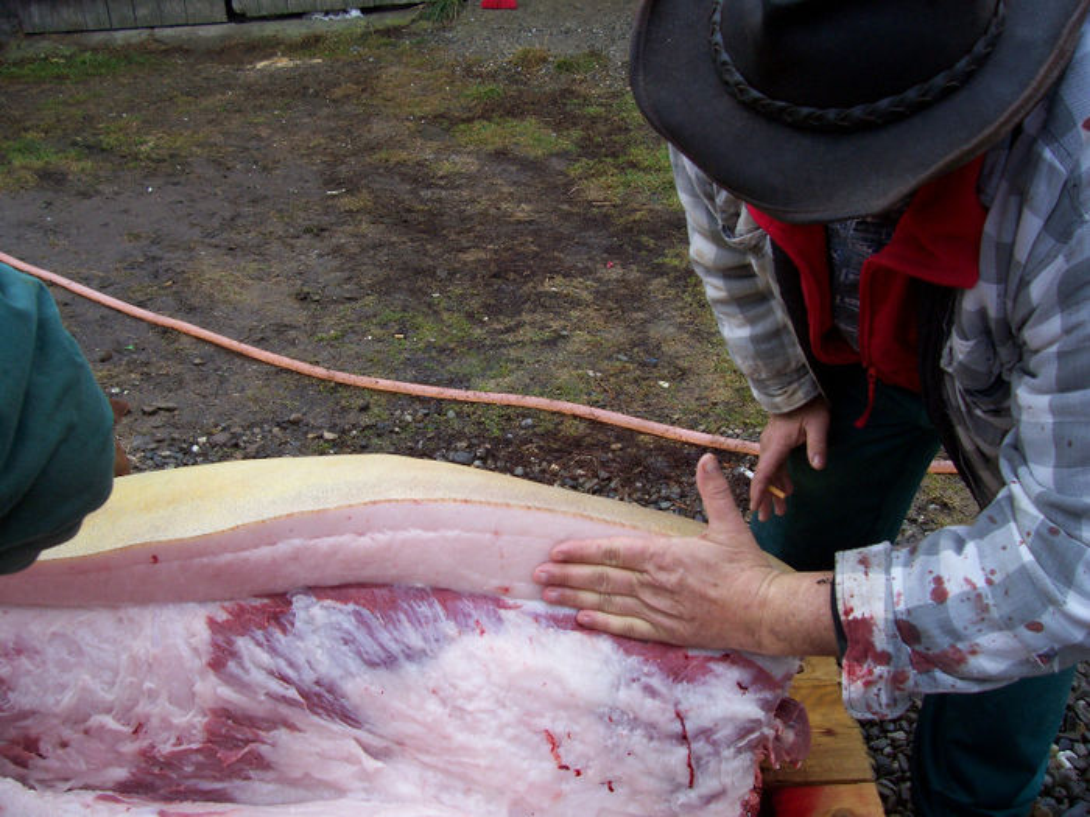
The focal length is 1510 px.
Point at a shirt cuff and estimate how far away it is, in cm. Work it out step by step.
Location: (871, 635)
Edges: (860, 548), (880, 716)
Span in the image = √((880 − 860)² + (716 − 548)²) = 169 px
Real span ≈ 12.0 cm
Distance = focal length × real span ÷ span in the image = 1510 × 12.0 ÷ 169 = 107.2 cm
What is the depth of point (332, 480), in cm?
126.2
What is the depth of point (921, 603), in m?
1.048
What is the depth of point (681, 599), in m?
1.167
